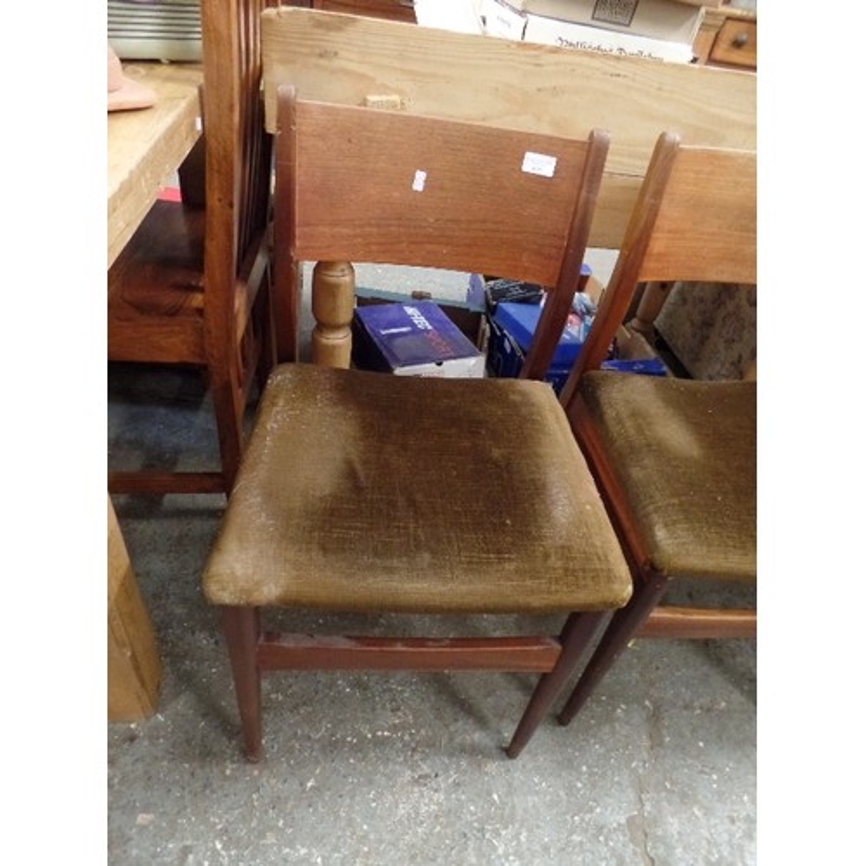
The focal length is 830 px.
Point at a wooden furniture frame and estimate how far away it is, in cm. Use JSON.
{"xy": [400, 407], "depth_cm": 102.6}
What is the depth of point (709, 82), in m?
1.185
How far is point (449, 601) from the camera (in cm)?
83.7
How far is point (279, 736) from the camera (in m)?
1.139
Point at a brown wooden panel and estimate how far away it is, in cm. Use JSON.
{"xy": [511, 89], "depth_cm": 116.0}
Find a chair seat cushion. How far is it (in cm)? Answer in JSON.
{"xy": [414, 499], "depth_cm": 90.5}
